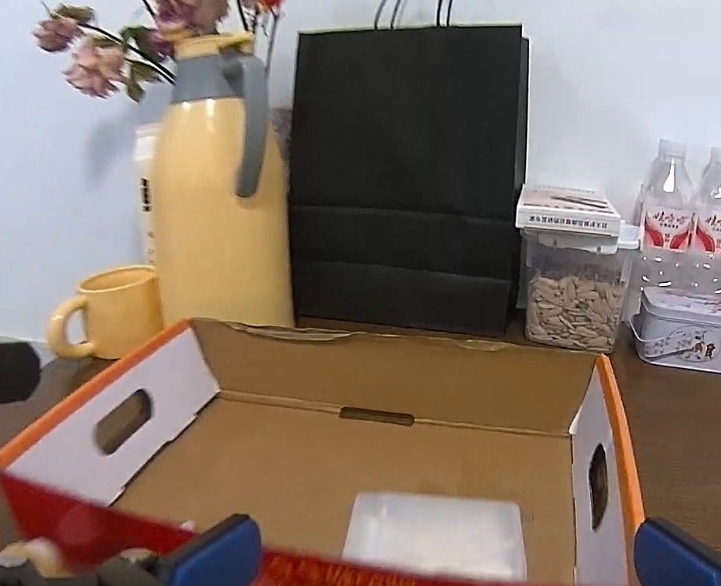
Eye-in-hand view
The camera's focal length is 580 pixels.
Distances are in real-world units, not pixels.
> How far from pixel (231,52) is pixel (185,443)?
349 millimeters.
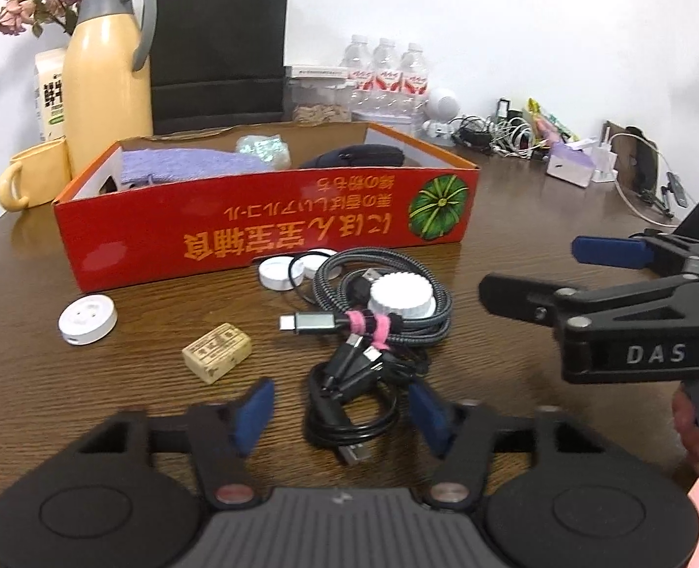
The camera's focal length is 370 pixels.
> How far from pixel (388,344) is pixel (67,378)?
181 millimeters.
